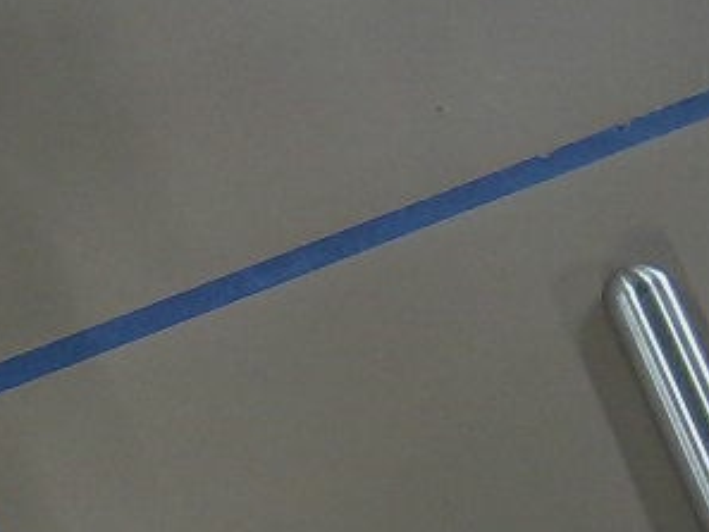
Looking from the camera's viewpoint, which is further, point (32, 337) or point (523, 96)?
point (523, 96)

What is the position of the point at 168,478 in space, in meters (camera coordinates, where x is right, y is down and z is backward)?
(-0.064, 0.073, -0.374)

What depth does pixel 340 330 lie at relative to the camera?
0.39 metres

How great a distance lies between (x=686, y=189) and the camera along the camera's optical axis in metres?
0.42

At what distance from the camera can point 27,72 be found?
0.39 m

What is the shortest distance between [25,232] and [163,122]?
63 millimetres

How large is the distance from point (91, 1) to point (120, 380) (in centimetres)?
13.7

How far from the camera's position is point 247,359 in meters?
0.39

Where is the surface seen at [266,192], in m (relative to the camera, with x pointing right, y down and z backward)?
(-0.032, -0.026, -0.397)

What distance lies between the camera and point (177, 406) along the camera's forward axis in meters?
0.38

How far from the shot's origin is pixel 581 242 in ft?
1.35

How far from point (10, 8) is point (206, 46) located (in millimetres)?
71

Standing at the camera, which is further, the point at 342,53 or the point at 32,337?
the point at 342,53

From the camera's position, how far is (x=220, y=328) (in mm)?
386

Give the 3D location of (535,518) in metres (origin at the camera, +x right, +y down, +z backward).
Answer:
(0.063, 0.089, -0.392)

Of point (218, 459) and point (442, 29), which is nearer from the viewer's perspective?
point (218, 459)

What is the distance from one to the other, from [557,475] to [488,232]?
0.09m

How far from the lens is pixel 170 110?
39.6 centimetres

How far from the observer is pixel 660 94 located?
427 millimetres

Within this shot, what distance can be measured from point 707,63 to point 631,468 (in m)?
0.15

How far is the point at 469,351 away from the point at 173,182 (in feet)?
0.40
